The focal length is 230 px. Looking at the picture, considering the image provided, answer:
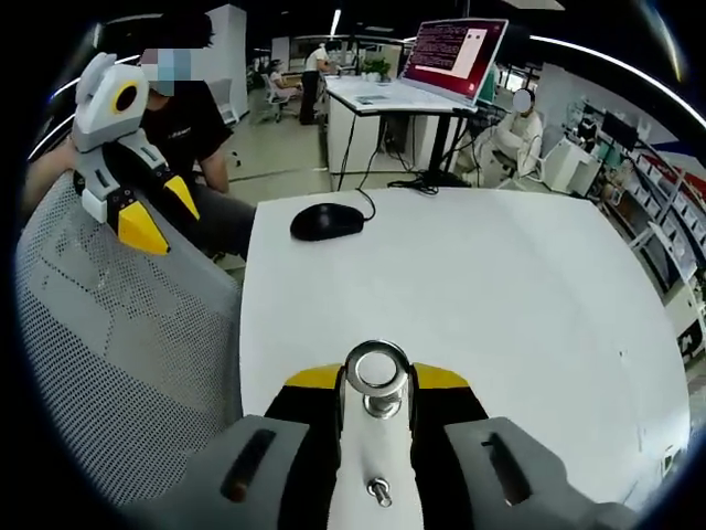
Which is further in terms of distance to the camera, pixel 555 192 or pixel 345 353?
pixel 555 192

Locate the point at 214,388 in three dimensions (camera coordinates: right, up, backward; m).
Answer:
(-0.172, -0.139, -0.188)

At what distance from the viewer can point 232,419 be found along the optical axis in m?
0.19

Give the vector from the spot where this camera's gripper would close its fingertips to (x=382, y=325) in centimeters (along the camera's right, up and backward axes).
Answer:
(0.3, -1.6, -13.3)

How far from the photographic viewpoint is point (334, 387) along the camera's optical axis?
0.08 metres

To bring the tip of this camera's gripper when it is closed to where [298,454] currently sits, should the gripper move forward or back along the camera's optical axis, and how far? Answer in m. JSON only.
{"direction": "back", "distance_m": 0.085}

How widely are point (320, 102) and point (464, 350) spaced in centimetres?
380.1

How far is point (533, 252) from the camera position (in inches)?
14.47

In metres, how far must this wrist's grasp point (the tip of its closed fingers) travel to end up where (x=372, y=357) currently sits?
0.12

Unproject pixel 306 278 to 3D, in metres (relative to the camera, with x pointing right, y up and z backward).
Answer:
(-0.082, -0.021, -0.296)

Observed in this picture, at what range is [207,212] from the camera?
1.882 feet

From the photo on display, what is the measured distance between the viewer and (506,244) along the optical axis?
373mm

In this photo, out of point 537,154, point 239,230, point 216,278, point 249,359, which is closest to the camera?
point 249,359

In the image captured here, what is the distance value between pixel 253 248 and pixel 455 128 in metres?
1.97

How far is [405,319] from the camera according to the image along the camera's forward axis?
26.8 centimetres

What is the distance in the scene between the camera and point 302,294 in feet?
0.92

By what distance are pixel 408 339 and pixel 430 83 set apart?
0.60m

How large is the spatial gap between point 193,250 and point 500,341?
394 millimetres

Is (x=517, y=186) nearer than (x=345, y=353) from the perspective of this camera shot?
No

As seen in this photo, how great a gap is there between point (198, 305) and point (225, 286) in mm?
53

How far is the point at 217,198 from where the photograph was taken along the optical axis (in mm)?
605

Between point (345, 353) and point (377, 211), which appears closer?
point (345, 353)

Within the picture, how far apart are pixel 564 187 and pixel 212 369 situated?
153.42 inches

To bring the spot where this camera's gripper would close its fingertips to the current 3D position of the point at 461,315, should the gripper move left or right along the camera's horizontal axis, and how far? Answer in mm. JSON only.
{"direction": "right", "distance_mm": 105}

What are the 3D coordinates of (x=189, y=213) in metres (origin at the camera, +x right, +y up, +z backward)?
(-0.158, 0.043, -0.157)

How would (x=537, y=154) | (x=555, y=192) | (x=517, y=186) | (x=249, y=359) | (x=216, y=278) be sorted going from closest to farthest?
1. (x=249, y=359)
2. (x=216, y=278)
3. (x=537, y=154)
4. (x=517, y=186)
5. (x=555, y=192)

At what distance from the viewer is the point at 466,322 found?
0.27 meters
